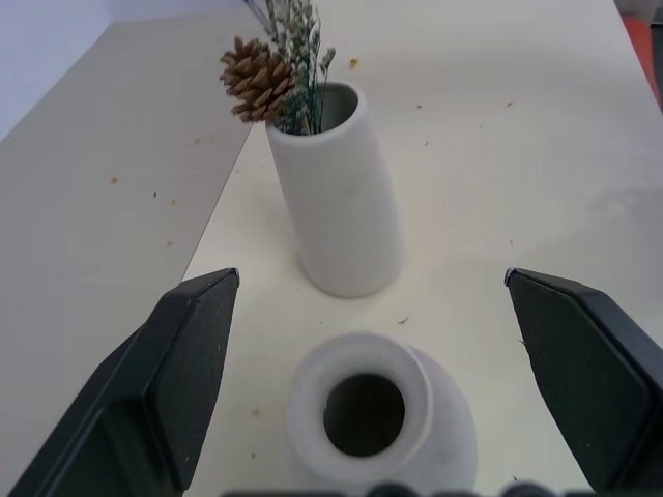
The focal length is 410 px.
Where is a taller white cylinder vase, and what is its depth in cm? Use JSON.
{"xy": [335, 180], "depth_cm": 20.8}
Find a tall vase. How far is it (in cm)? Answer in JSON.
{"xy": [406, 406], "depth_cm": 12.3}
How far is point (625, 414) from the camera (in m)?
0.06
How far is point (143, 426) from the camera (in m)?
0.06
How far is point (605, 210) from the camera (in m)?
0.29
